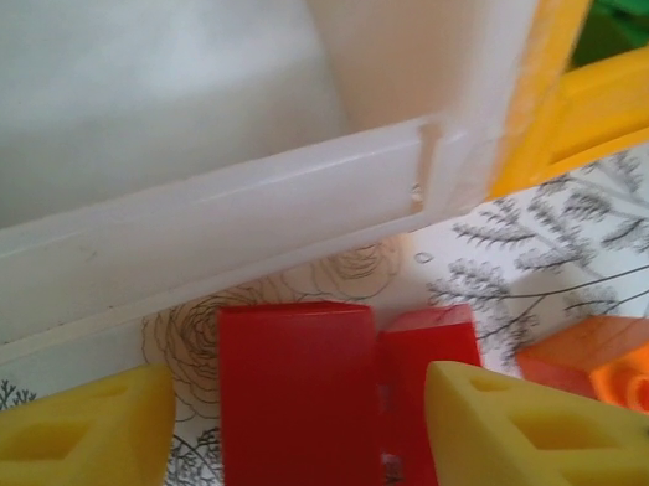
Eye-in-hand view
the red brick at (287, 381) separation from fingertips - 0.3 cm
